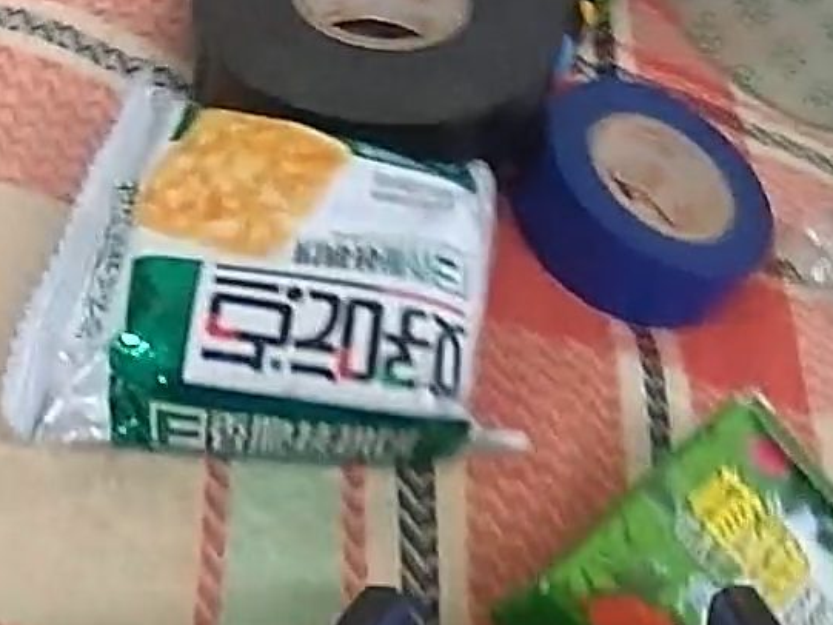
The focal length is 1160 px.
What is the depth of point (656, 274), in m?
0.228
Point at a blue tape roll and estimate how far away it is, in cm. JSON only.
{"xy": [633, 207], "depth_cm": 23.2}
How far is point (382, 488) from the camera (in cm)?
18.7
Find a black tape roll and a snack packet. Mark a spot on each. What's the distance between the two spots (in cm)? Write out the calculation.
Black tape roll: at (376, 20), depth ≈ 21.8 cm
Snack packet: at (274, 291), depth ≈ 16.8 cm
Difference in the image plane ≈ 5.7 cm
Depth difference = 21.8 - 16.8 = 5.0 cm
Distance = sqrt(difference in the image plane^2 + depth difference^2) = sqrt(5.7^2 + 5.0^2) = 7.6 cm
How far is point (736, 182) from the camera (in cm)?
25.5
